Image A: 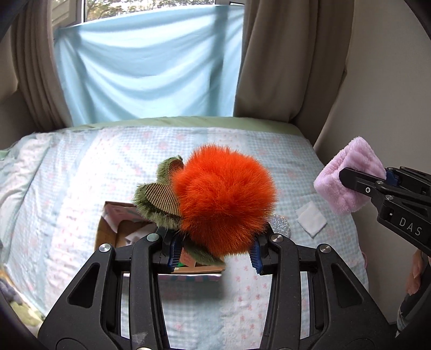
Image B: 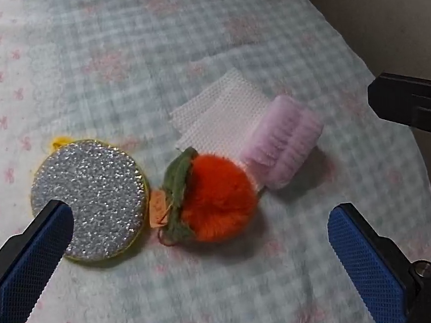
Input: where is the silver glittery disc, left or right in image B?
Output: left
